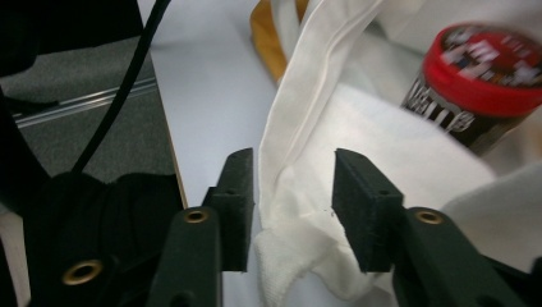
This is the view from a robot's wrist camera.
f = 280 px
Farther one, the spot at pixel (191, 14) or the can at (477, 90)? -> The spot at pixel (191, 14), it's more distant.
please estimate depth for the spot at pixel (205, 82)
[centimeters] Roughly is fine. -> It's about 25 centimeters away.
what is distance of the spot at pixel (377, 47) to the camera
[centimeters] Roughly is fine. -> About 26 centimeters.
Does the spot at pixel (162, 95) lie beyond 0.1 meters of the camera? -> yes
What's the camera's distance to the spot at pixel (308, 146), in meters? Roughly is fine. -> About 0.19 meters.
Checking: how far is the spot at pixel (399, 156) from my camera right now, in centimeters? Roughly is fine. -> Maybe 16 centimeters.
